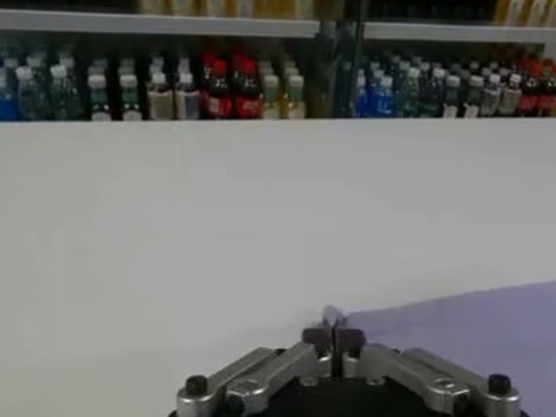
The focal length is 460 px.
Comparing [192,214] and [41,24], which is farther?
[41,24]

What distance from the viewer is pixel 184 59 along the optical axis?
1285mm

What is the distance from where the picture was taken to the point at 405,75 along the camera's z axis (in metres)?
1.319

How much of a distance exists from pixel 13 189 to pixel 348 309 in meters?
0.239

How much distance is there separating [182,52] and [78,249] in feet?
3.831

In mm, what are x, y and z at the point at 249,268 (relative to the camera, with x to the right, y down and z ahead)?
(-16, 35, 265)

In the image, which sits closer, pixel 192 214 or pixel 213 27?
pixel 192 214

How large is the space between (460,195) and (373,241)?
0.102 m

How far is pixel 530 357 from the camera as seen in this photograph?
0.219m

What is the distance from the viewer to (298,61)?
1382 millimetres

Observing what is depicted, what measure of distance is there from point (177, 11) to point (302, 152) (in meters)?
0.864

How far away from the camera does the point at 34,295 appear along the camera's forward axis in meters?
0.241

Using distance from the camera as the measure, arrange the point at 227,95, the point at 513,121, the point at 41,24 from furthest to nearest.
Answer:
1. the point at 227,95
2. the point at 41,24
3. the point at 513,121

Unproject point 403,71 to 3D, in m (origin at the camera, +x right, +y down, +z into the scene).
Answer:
(0.368, -0.397, 1.327)

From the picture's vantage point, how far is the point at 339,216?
31.5 centimetres

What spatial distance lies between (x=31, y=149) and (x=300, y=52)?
3.642 feet

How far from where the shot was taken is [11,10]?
101.6 centimetres

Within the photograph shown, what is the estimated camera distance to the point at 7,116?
1121 millimetres

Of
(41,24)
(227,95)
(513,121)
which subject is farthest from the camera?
(227,95)

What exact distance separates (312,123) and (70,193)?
0.743 ft

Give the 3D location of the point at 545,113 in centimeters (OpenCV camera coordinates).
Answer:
(87.7, -31.1, 145.4)

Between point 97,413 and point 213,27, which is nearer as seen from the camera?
point 97,413

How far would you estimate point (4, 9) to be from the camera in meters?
1.017
